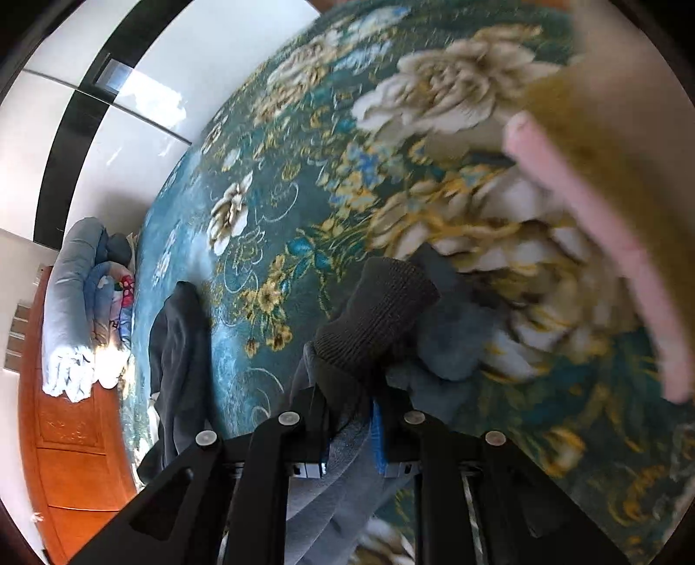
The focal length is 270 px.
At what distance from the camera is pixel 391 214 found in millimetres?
225

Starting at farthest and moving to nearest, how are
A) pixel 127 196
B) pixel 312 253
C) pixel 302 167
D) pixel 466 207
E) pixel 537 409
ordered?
pixel 127 196, pixel 302 167, pixel 312 253, pixel 466 207, pixel 537 409

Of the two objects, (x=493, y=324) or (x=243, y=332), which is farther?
(x=243, y=332)

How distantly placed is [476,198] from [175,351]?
443mm

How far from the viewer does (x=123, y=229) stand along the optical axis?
1207mm

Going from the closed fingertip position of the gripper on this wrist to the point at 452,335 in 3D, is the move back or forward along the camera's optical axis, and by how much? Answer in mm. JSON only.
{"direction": "forward", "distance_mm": 26}

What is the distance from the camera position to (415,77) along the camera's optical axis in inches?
9.57

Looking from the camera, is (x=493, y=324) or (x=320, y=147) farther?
(x=320, y=147)

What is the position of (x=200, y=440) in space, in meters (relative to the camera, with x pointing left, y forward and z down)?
(0.043, 0.061, 0.042)

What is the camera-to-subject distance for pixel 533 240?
0.149 metres

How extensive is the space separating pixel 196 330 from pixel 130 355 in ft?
2.440

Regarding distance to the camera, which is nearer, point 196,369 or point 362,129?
point 362,129

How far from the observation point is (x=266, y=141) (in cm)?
41.4

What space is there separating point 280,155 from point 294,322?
0.892 feet

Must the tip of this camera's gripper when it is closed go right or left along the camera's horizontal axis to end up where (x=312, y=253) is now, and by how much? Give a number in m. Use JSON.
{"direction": "left", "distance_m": 0.036}

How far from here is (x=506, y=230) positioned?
0.162m

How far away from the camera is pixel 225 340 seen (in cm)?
34.3

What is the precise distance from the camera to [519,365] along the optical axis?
14.1cm

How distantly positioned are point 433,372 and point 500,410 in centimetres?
5.5

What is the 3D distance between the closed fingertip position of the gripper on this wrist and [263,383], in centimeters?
18.6

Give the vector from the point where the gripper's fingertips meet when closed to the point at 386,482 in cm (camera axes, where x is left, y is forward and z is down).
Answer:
(-2.9, 3.2, 9.9)

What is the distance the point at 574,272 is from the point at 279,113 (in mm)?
536

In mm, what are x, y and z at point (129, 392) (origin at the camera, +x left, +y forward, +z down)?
(849, 731, 365)

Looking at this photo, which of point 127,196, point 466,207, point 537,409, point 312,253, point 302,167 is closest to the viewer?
point 537,409

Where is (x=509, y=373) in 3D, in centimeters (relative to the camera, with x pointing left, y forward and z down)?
(-10.5, 14.4, 4.8)

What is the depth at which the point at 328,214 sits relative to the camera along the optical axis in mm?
271

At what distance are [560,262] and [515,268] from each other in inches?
1.35
